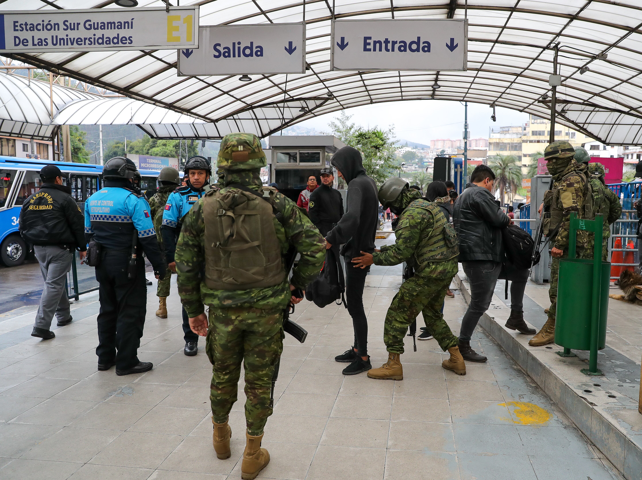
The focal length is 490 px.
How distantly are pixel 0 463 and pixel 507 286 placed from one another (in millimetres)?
5778

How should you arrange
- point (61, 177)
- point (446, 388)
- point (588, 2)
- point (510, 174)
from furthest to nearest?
point (510, 174) → point (588, 2) → point (61, 177) → point (446, 388)

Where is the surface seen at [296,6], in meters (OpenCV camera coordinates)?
(-0.54, -5.15, 10.92)

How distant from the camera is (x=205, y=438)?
10.4ft

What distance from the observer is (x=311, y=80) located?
57.6ft

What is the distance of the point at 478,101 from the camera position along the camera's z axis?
23.5m

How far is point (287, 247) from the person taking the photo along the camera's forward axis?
284 cm

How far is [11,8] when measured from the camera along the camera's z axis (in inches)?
328

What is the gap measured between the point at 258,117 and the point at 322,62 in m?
7.49

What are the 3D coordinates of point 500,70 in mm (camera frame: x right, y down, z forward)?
(6148, -5825, 16984)

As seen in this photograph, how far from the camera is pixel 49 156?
43594 millimetres

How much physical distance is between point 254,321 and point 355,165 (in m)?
2.00

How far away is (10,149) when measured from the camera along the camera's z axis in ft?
133

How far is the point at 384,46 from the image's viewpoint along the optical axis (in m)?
6.39

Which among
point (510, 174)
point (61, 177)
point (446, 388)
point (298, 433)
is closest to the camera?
point (298, 433)

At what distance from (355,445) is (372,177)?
23325 millimetres

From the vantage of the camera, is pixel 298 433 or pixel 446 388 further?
pixel 446 388

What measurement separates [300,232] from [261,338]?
0.62m

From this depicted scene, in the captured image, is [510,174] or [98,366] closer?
[98,366]

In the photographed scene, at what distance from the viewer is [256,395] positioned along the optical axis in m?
2.72

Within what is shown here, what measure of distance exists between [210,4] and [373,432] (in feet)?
31.7

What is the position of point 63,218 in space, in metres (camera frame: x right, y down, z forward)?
(-2.87, -0.24, 5.52)
